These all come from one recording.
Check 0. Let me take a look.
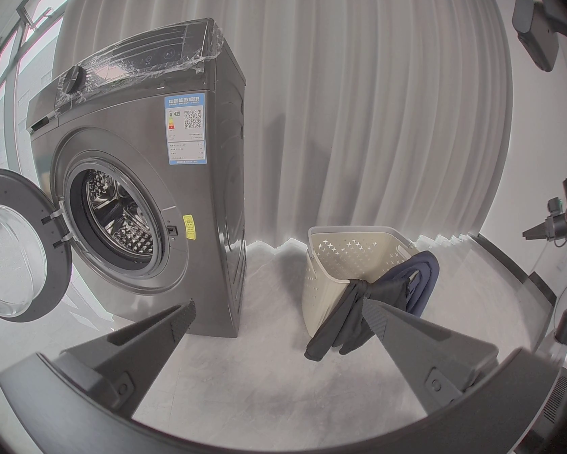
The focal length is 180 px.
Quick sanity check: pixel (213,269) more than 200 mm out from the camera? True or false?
true
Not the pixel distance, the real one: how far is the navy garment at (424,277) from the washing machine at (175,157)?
approx. 653 mm
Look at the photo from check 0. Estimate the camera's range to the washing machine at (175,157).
approx. 244 mm
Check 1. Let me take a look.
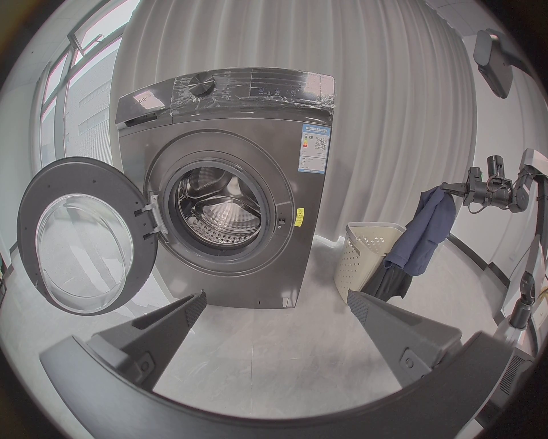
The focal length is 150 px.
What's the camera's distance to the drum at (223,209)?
approx. 707 mm
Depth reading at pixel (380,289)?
approx. 467 mm
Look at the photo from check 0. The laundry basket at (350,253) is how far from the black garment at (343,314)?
approx. 319 mm
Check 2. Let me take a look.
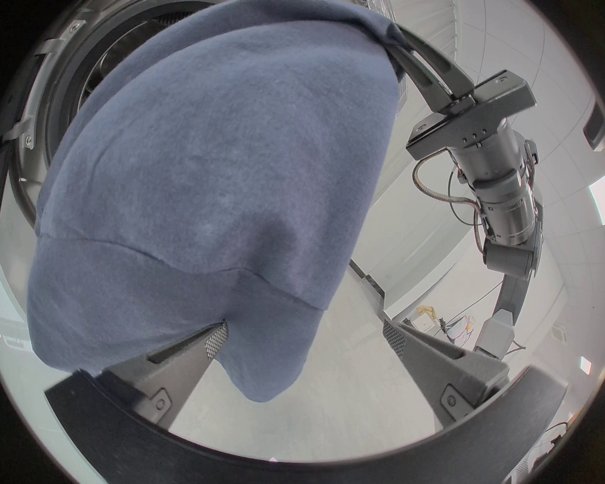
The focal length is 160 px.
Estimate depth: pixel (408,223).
approx. 2113 mm
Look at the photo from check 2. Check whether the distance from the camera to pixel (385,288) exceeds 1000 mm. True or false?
true
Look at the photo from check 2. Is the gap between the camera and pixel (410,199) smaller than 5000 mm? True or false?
true
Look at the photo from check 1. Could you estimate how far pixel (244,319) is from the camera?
approx. 572 mm
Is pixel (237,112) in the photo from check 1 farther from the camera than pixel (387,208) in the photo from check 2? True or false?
false
